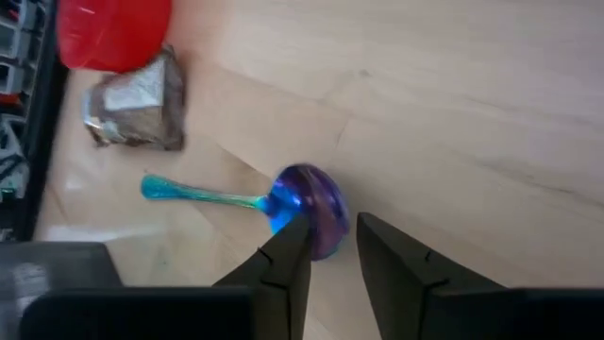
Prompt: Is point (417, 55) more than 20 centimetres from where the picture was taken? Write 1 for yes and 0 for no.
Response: 0

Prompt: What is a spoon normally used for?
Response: Scooping or stirring food

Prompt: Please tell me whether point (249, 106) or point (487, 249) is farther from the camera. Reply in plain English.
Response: Point (249, 106) is the farther one.

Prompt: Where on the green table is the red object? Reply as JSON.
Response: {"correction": "the table is not green, it is a light wood colour", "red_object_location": "top left"}

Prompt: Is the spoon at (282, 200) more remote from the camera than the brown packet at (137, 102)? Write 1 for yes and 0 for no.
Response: 0

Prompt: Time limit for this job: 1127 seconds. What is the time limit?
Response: The time limit is 1127 seconds.

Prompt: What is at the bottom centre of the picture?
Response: It is the gripper's pair of black fingers.

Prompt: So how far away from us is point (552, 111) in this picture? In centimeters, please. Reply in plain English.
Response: Around 10 centimetres.

